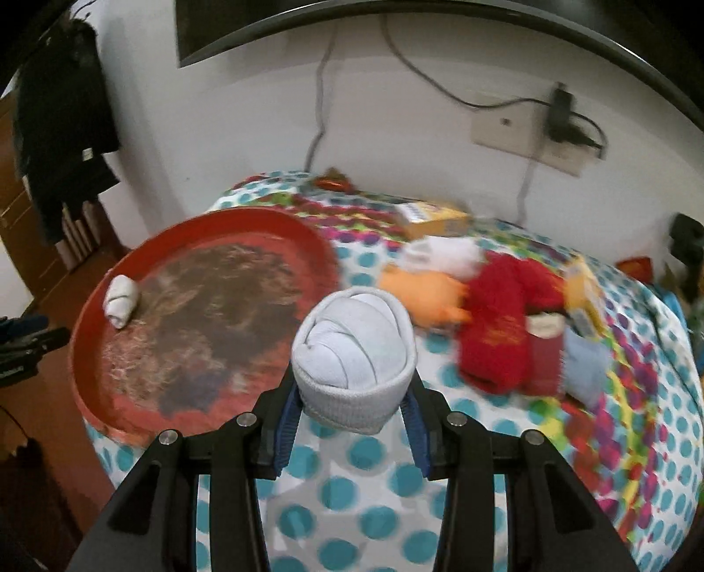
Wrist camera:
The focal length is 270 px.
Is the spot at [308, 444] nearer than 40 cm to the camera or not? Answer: Yes.
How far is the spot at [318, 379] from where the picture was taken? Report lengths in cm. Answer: 8.3 cm.
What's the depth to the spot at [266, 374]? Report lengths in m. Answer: 0.203 m.
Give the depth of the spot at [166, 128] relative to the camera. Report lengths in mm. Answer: 535 mm.
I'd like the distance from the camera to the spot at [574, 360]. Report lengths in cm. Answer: 15.9 cm.
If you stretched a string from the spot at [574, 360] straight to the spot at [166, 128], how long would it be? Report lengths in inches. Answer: 38.6 in.
